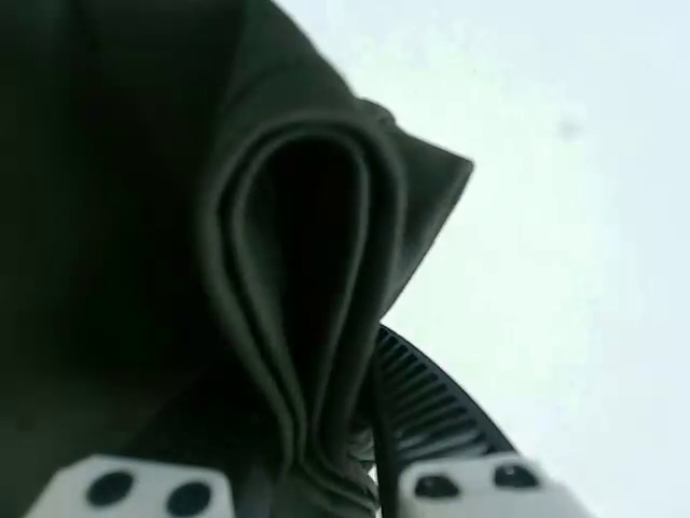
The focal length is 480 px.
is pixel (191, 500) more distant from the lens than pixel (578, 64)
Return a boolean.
False
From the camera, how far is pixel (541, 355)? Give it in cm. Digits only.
19.2
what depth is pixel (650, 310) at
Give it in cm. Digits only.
21.0
